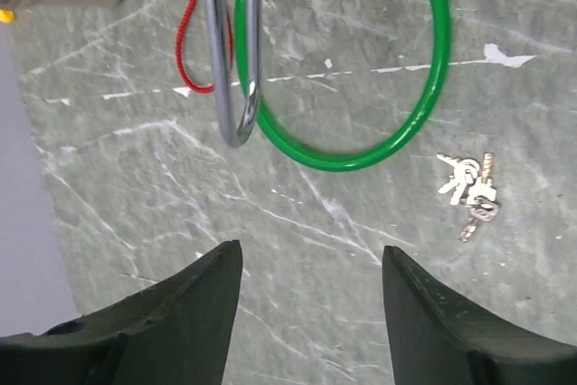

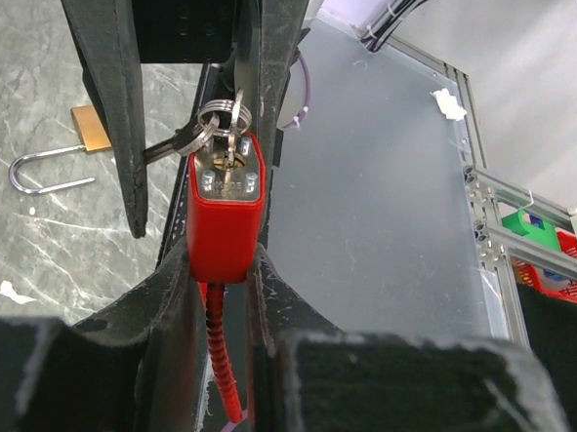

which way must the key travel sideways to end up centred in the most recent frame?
right
